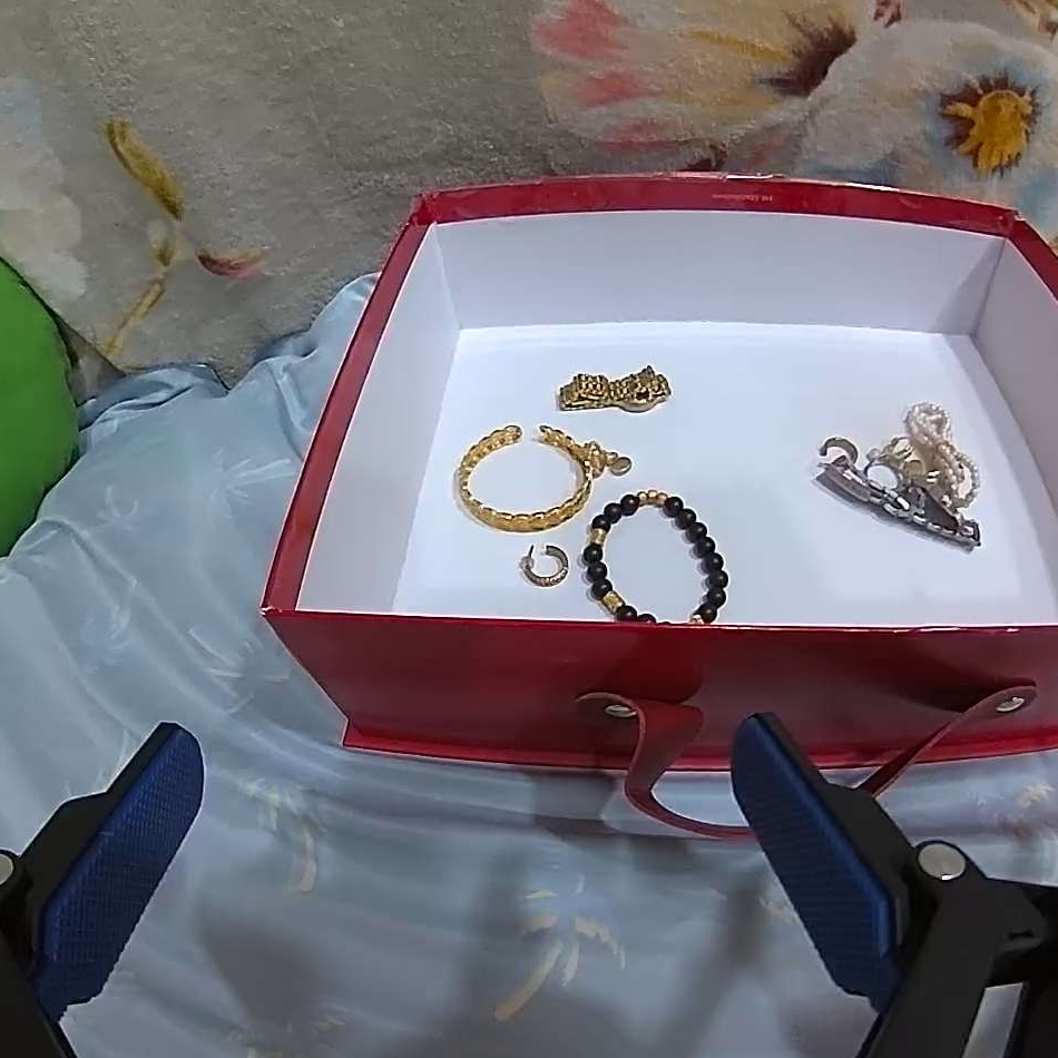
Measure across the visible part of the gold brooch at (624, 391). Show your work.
Actual size ≈ 5.7 cm
Edge pixels: (556, 398), (671, 387)
Size in the image = √((671 - 556)² + (398 - 387)²) = 116 px
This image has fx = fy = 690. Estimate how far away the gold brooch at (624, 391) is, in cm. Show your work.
Distance = focal length · actual size / size in the image = 690 · 5.7 / 116 = 33.9 cm
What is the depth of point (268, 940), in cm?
19.1
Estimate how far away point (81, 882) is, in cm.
6.9
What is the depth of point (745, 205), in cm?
29.3
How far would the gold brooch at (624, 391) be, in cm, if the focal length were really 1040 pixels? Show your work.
Distance = focal length · actual size / size in the image = 1040 · 5.7 / 116 = 51.1 cm
